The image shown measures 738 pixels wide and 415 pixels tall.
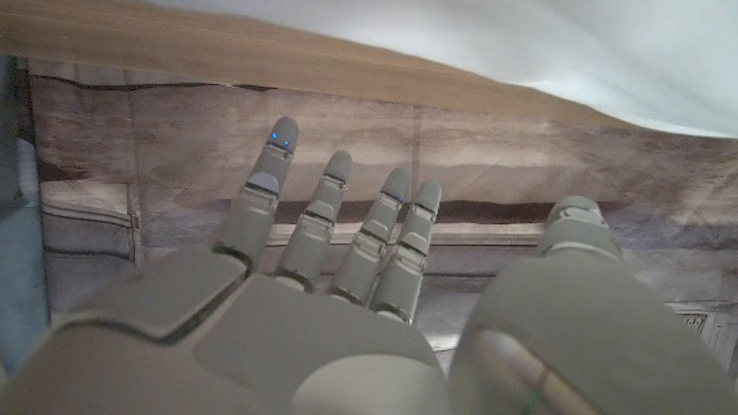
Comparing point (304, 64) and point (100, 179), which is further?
point (100, 179)

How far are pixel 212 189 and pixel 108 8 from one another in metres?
0.276

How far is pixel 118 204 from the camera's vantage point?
0.502 meters

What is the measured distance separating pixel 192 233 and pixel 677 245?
2.773 feet

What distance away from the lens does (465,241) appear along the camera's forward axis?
1.692 feet

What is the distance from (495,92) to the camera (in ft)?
1.301

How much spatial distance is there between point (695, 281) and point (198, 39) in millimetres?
839

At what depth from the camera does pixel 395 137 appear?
50.3 cm

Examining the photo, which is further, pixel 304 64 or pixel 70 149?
pixel 70 149

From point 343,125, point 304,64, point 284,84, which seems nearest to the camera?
point 304,64

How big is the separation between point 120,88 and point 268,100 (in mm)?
237

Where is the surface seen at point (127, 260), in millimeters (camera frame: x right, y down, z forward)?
(-430, 87, 514)

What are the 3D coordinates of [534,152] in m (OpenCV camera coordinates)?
(0.281, -0.086, 0.528)

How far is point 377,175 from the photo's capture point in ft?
1.653

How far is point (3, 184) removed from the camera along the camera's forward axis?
421mm

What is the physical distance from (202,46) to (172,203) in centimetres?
27.8

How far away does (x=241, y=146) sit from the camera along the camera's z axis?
484 mm

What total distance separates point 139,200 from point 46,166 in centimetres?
12.3

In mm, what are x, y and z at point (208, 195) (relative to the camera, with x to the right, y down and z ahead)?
(-266, -18, 490)

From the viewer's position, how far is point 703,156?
0.566 m

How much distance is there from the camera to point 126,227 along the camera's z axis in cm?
50.8

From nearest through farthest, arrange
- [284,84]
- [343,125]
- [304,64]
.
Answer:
1. [304,64]
2. [284,84]
3. [343,125]

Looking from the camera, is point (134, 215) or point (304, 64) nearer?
point (304, 64)
